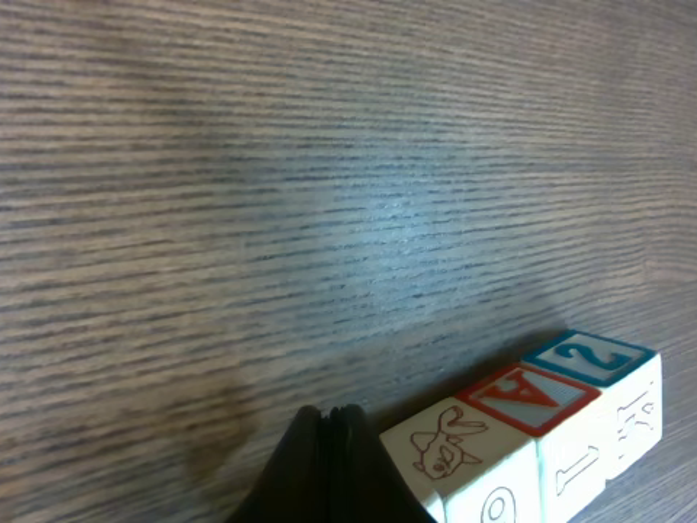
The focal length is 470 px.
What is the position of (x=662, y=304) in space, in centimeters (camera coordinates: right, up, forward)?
(13.4, -1.8, 20.3)

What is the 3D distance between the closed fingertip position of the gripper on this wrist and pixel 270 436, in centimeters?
2.1

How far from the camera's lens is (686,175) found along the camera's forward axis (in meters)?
0.202

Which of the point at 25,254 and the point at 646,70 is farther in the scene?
the point at 646,70

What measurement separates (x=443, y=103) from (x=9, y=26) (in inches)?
3.76

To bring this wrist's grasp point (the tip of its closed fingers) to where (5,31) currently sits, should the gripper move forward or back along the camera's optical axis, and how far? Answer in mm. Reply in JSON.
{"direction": "back", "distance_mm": 21}

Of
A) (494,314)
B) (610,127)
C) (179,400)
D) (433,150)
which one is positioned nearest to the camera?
(179,400)

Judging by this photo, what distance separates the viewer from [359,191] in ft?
0.376

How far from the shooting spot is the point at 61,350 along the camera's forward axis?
3.30 inches

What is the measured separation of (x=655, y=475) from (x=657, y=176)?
0.137 m

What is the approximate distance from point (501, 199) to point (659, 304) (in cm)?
11.1

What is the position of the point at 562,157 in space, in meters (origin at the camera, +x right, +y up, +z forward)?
(0.070, 0.034, 0.155)

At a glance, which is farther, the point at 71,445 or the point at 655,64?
the point at 655,64

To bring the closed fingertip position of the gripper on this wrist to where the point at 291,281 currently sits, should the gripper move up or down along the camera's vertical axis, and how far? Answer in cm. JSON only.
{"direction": "up", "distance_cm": 3.0}

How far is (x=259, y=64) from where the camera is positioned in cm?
9.8

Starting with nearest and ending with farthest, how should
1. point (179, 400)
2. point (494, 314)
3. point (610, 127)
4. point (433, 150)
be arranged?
point (179, 400) → point (433, 150) → point (494, 314) → point (610, 127)

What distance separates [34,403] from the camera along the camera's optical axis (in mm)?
82

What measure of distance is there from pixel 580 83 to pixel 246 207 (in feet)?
0.401

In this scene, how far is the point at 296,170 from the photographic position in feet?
0.345

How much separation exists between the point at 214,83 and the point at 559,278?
127mm

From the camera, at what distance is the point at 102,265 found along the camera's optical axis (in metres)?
0.086

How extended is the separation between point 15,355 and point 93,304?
15mm

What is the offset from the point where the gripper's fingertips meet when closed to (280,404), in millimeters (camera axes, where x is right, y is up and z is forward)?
(-12, 1, 14)

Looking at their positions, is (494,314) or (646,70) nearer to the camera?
(494,314)

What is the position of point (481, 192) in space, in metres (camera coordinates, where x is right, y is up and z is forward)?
(0.038, 0.020, 0.137)

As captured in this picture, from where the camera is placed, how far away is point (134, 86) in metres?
0.086

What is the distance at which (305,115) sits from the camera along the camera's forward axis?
10.5 centimetres
